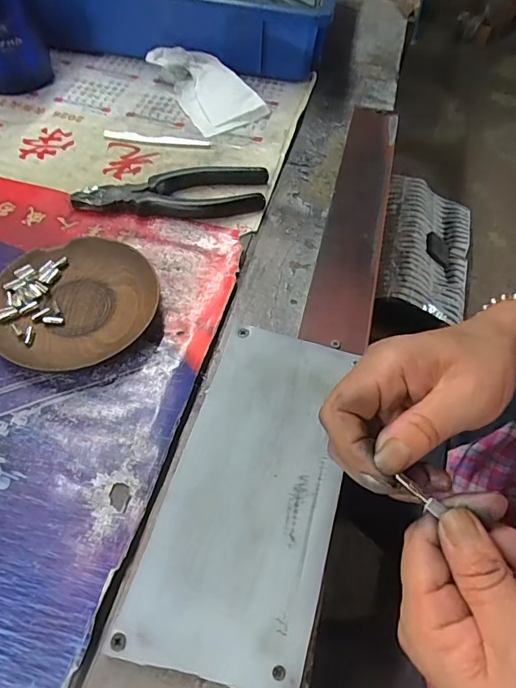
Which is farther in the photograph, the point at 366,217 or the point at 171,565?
the point at 366,217

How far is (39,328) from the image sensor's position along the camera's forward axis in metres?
0.314

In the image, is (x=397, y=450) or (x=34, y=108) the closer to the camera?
(x=397, y=450)

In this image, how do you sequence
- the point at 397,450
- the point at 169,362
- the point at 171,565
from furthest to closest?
the point at 169,362 > the point at 171,565 > the point at 397,450

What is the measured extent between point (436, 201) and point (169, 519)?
1.240 metres

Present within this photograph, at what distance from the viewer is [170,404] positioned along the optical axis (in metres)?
0.294

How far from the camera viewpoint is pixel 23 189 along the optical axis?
396 mm

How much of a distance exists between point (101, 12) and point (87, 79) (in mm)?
68

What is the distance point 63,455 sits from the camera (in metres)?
0.273

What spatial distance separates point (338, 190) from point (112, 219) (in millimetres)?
200

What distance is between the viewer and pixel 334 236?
1.264 feet

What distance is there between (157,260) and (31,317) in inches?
4.02

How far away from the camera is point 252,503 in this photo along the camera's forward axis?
257 millimetres

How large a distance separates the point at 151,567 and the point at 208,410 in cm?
9.3

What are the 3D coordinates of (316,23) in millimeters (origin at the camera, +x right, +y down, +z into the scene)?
(58, -319, 453)

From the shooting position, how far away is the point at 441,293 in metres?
1.099

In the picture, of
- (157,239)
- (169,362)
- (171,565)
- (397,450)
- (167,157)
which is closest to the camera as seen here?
(397,450)

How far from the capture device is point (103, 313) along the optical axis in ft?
1.071

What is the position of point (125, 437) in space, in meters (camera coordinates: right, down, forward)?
(-0.081, 0.058, 0.280)

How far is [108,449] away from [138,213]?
0.206m

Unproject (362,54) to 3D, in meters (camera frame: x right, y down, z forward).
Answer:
(0.129, -0.358, 0.563)

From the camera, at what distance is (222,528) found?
0.248m

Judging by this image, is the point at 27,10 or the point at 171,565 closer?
the point at 171,565
